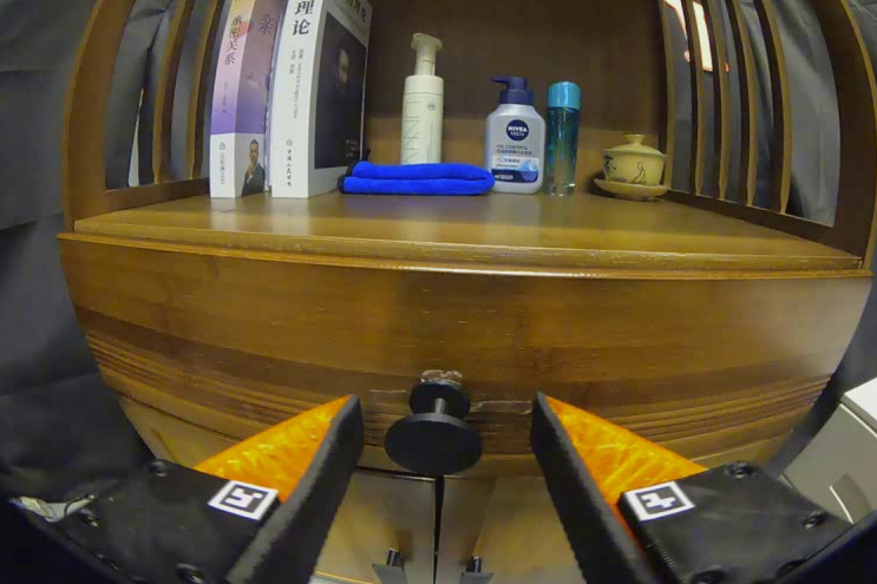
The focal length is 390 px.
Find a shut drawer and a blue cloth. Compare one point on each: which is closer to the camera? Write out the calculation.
Shut drawer: at (462, 335), depth ≈ 16.0 cm
Blue cloth: at (417, 178), depth ≈ 34.0 cm
Depths: 16.0 < 34.0
Answer: shut drawer
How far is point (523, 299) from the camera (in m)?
0.155
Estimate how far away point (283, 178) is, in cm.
29.6
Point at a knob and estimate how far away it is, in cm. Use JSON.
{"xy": [433, 443], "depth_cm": 11.9}
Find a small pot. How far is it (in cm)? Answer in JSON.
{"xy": [634, 162], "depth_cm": 38.4}
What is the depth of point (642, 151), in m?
0.379
